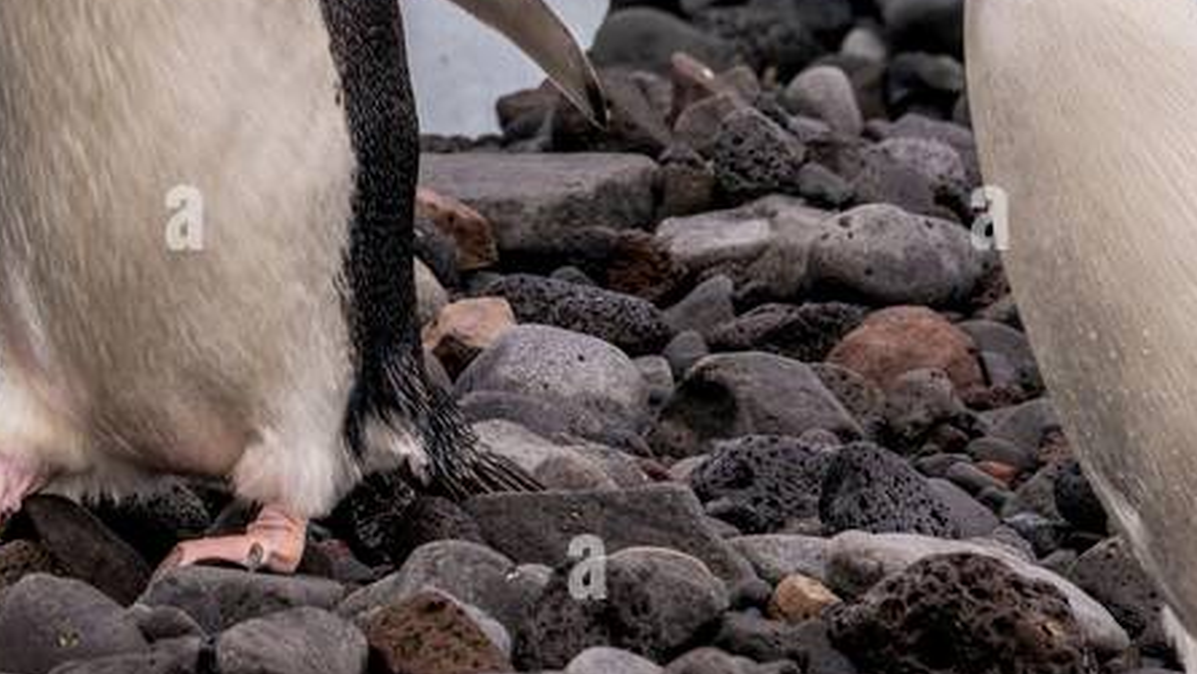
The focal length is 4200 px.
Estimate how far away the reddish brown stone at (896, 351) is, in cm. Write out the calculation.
Endpoints: (827, 362), (984, 371)
Real span ≈ 18.2 cm
Span in pixels = √((984 - 827)² + (371 - 362)²) = 157 px
Depth = focal length × real span / span in pixels = 4200 × 18.2 / 157 = 486.9 cm
